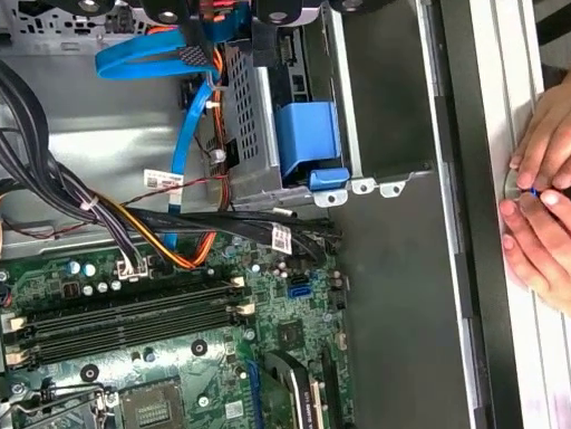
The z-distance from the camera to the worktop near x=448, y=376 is 236 mm.
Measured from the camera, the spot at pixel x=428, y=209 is 233 mm away.
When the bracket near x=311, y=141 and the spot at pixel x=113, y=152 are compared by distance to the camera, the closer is the bracket near x=311, y=141.
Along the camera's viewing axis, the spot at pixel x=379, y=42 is 271 mm out.
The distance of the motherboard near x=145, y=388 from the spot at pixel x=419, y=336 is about 185 mm.
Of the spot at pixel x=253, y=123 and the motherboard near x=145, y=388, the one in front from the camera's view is the spot at pixel x=253, y=123.
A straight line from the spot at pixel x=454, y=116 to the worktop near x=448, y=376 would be 133 mm long.
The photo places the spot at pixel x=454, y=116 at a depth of 214 mm.
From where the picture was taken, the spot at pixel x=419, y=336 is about 266 mm away.
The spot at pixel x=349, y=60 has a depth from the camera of 309 mm.
